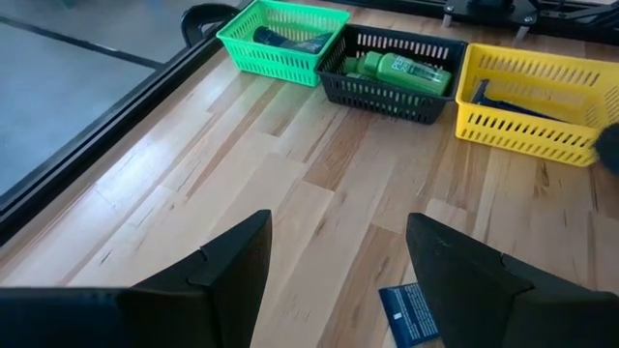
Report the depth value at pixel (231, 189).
0.327 metres
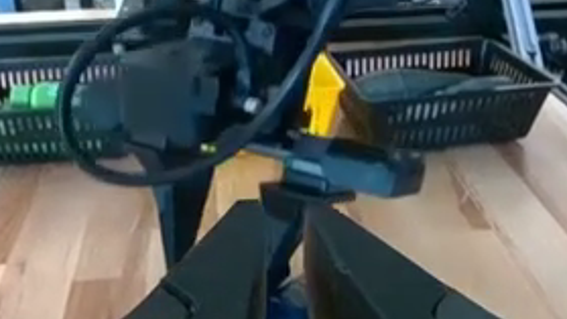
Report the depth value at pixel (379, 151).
0.299 metres
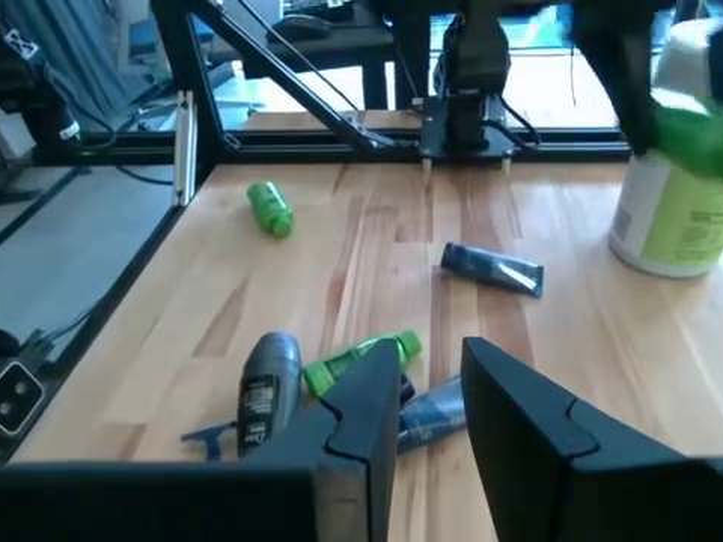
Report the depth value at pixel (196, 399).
0.405 metres
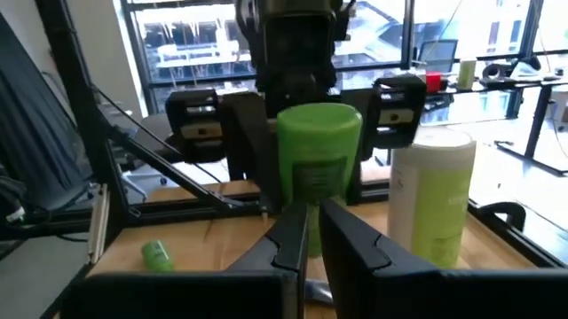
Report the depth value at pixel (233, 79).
3.239 metres
